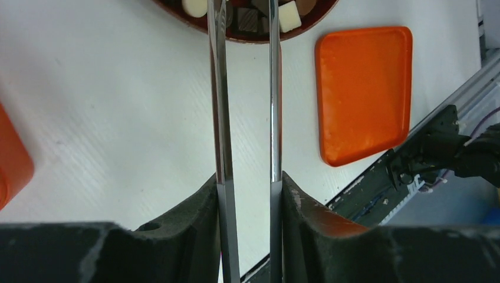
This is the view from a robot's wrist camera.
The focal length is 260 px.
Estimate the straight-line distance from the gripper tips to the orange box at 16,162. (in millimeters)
188 mm.
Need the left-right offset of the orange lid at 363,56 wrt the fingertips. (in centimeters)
16.1 cm right.
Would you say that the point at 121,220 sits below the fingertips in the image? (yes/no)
Yes.
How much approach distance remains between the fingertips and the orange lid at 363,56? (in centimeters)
24.5 cm.
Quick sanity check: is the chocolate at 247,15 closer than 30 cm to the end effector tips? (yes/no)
Yes.
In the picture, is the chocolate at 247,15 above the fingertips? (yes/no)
Yes.
